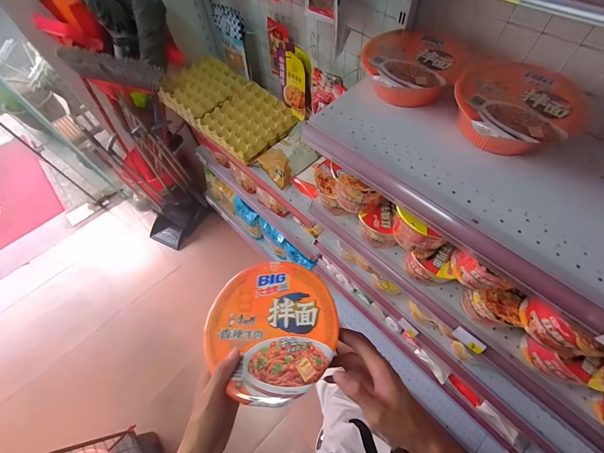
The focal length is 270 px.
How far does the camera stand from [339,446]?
0.55 metres

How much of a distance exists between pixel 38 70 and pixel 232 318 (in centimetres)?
231.5

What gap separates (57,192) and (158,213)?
754mm

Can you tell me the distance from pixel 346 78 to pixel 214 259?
1.23m

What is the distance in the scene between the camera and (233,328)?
376 millimetres

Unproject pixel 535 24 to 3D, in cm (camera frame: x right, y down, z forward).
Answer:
(36.5, -31.6, 42.0)

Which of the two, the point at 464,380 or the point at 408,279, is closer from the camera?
the point at 408,279

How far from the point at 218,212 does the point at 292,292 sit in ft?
4.17

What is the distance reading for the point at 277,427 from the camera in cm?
115.0

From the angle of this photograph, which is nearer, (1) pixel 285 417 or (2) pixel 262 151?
(2) pixel 262 151

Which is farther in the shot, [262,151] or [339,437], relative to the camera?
[262,151]

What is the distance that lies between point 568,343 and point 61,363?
184.5 centimetres

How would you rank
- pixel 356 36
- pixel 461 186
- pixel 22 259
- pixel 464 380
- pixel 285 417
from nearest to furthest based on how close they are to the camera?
pixel 461 186 → pixel 356 36 → pixel 464 380 → pixel 285 417 → pixel 22 259

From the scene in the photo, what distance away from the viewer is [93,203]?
1743 millimetres

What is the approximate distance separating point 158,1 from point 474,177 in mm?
1144

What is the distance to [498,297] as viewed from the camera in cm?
49.7

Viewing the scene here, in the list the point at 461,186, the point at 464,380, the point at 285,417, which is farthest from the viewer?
the point at 285,417

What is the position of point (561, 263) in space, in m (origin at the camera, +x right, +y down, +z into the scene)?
(0.339, 0.049, 0.351)

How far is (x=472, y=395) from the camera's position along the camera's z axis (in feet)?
2.81

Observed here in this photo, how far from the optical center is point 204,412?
1.036ft

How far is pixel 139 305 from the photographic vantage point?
1.46 metres

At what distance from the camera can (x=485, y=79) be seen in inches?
17.46

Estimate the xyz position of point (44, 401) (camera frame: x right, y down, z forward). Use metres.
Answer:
(-1.169, 0.795, 1.221)
